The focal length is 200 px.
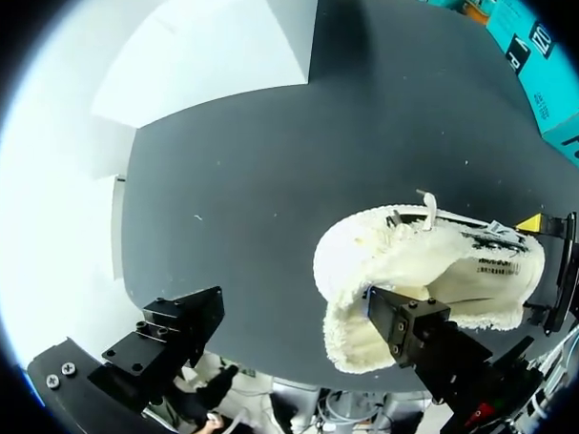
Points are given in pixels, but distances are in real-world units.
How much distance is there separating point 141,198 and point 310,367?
1.244ft

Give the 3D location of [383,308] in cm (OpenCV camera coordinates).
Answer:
(4.5, 4.4, 8.2)

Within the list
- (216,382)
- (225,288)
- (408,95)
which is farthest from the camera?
(216,382)

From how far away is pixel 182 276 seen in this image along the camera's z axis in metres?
0.256

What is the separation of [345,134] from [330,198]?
0.233ft

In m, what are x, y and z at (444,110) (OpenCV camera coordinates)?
(0.175, -0.124, 0.155)

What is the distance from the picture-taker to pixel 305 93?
0.673 ft

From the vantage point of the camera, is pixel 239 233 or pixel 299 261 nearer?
pixel 299 261

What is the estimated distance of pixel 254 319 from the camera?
218mm

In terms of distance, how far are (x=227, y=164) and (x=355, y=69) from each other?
199 millimetres

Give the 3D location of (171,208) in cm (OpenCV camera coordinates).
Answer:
(-17.7, -1.4, 26.4)

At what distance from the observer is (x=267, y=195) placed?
21.6 cm

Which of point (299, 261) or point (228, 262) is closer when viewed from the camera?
point (299, 261)

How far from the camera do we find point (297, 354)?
20.0cm

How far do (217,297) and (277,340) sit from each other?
15.7 centimetres

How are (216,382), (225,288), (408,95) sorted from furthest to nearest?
1. (216,382)
2. (225,288)
3. (408,95)

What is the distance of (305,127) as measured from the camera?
204mm

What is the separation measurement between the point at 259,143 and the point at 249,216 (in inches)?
3.32

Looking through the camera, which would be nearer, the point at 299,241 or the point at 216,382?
the point at 299,241

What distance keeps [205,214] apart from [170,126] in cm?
18.3

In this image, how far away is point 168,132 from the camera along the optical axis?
0.276 m

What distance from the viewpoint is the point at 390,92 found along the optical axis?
0.175m

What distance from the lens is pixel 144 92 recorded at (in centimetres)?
18.9
